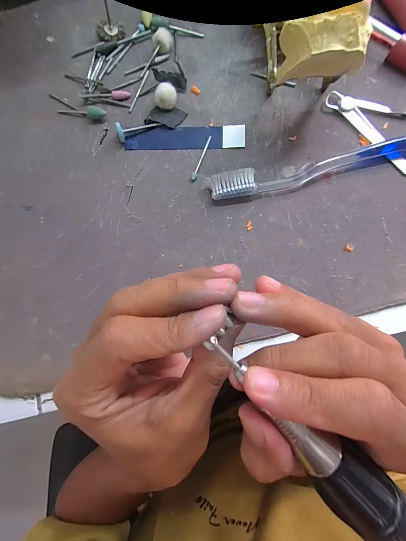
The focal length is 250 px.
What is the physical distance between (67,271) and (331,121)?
25.6 cm

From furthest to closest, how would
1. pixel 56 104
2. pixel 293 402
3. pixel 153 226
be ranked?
pixel 56 104 → pixel 153 226 → pixel 293 402

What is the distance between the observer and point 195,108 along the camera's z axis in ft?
0.716

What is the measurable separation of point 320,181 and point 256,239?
0.073 meters

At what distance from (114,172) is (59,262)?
88 millimetres

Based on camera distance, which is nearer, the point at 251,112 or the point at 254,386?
the point at 254,386

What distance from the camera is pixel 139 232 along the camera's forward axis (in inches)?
7.89

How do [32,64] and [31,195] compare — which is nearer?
[31,195]

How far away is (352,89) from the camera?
0.216 meters

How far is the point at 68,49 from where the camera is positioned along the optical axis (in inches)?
9.06

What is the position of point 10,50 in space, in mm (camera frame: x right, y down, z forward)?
(-182, -209, 233)

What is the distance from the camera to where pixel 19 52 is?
232 mm

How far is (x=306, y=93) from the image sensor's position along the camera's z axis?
0.217 m

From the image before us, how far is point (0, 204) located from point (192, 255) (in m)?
0.167

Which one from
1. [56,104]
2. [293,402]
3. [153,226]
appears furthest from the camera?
[56,104]

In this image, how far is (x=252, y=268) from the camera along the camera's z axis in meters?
0.194

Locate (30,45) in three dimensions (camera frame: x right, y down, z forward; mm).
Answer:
(-163, -212, 231)

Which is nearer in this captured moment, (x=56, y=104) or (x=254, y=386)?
(x=254, y=386)

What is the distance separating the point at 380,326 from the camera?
0.604 feet

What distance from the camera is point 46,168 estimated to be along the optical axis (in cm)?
21.3

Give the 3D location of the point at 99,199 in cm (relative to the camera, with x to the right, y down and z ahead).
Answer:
(-8.7, -6.0, 20.7)

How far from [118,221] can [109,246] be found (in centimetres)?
2.2

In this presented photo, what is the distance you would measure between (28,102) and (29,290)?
0.174 m
